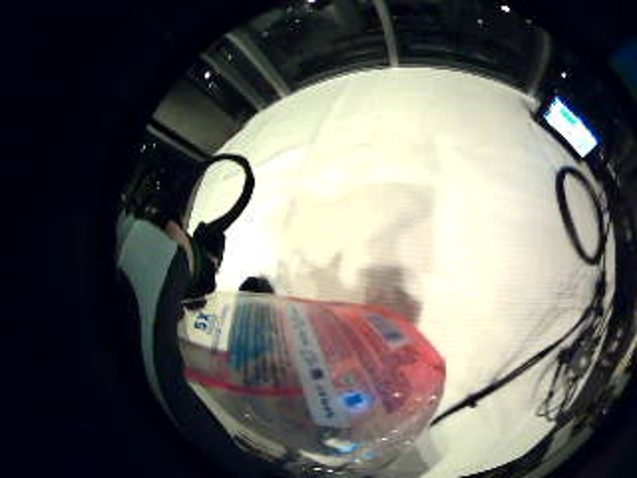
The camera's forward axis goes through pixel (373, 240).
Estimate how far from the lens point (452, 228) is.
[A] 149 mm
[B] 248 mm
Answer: A
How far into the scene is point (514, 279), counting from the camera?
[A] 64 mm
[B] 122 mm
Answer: B
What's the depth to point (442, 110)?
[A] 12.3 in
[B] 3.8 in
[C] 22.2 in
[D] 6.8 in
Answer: D
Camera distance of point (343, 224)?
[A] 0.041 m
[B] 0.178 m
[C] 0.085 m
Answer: B
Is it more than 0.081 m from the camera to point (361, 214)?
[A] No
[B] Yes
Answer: B
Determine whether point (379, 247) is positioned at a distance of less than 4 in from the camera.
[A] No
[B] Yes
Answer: A
